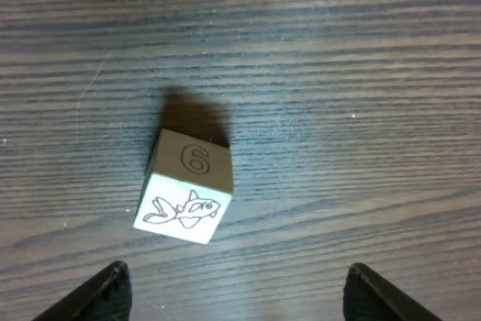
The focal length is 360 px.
Question: find the forward offset of the cream wooden cube from the fingertips along the approach axis
Use millimeters.
Answer: Approximately 39 mm.

Question: which direction should the robot hand go, and how much, to face the cream wooden cube straight on
Use millimeters.
Answer: Left 18 mm; up 4 mm.

